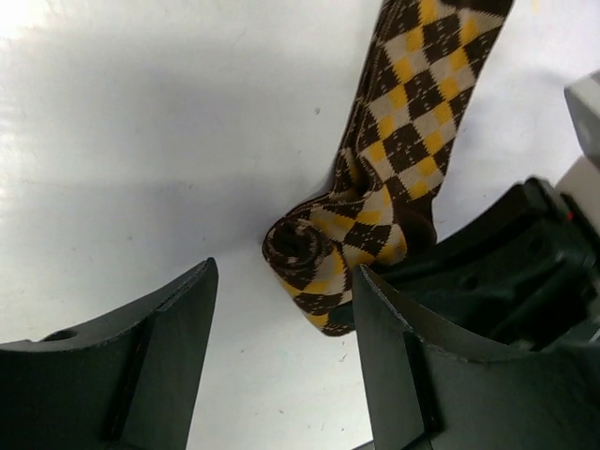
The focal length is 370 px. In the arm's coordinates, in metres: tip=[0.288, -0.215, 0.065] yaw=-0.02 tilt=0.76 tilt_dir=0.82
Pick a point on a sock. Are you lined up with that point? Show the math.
Sock: at (429, 49)
Spot straight below the gripper: (233, 231)
Error right in the picture ~ 0.117 m
Error up in the picture ~ 0.093 m
Picture right, in the arm's axes = (cos(yaw), sin(yaw)) = (cos(-0.02), sin(-0.02)) = (1.000, -0.020)
Picture up, in the arm's axes = (-sin(yaw), cos(yaw)) = (0.020, 1.000)
Move = error right * picture right + error up * picture up = 0.117 * (1.000, -0.020) + 0.093 * (0.020, 1.000) = (0.119, 0.091) m
Goal = tip + move = (0.288, -0.215) + (0.119, 0.091) = (0.407, -0.124) m
Length of the move = sqrt(0.119**2 + 0.091**2) = 0.150 m
Lined up (within 0.02 m)? 0.150 >= 0.02, so no
